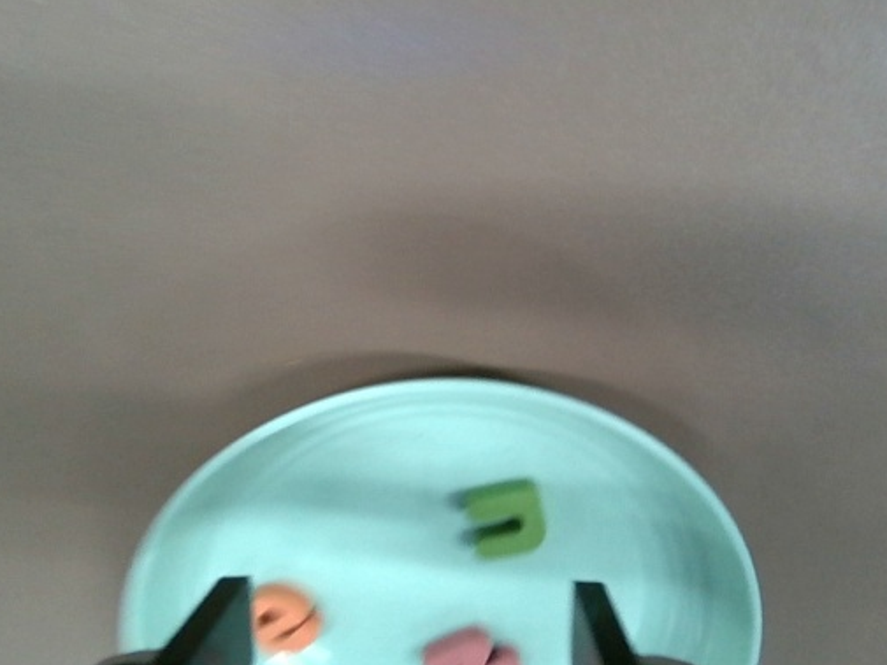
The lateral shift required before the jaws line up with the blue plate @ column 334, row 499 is 2.9 cm to the left.
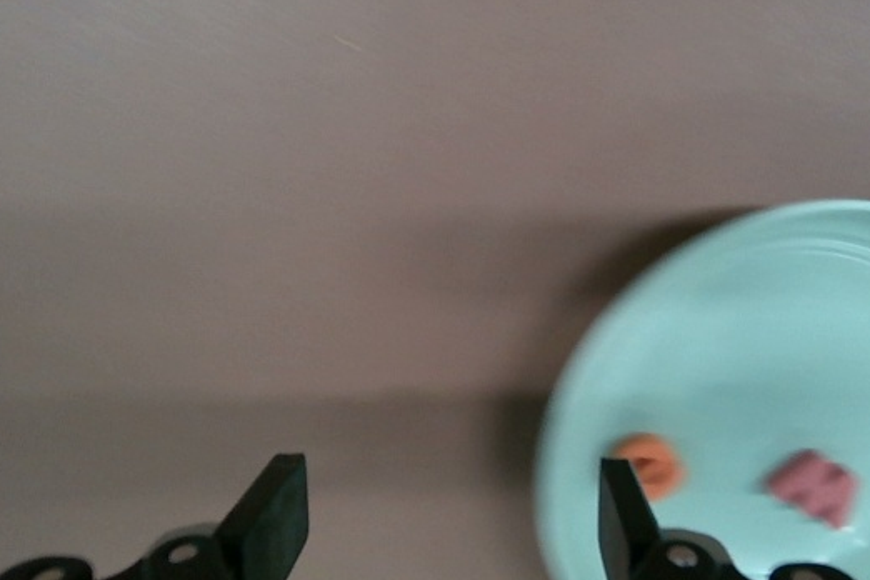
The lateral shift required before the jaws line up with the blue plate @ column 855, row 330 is 14.7 cm to the right.
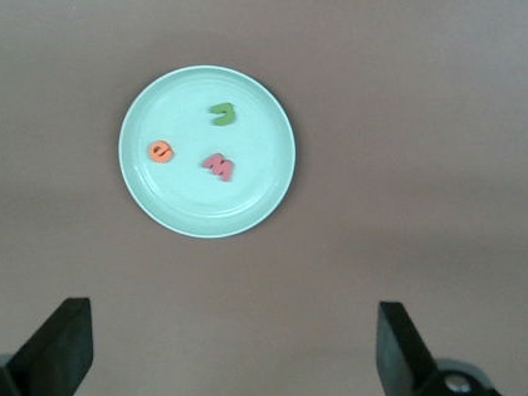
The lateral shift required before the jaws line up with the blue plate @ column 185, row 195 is 8.7 cm to the left.
